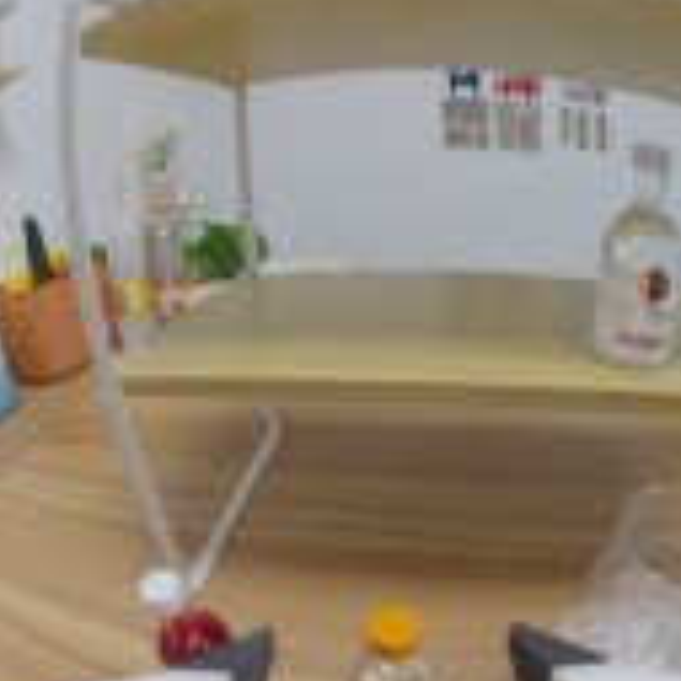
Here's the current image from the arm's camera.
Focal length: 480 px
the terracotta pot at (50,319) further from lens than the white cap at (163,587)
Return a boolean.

true

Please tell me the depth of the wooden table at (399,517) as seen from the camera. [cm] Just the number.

32

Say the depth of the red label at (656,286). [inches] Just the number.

6

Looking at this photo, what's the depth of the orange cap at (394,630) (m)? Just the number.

0.14

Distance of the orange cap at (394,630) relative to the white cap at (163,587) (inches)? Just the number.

4

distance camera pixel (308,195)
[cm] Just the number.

198

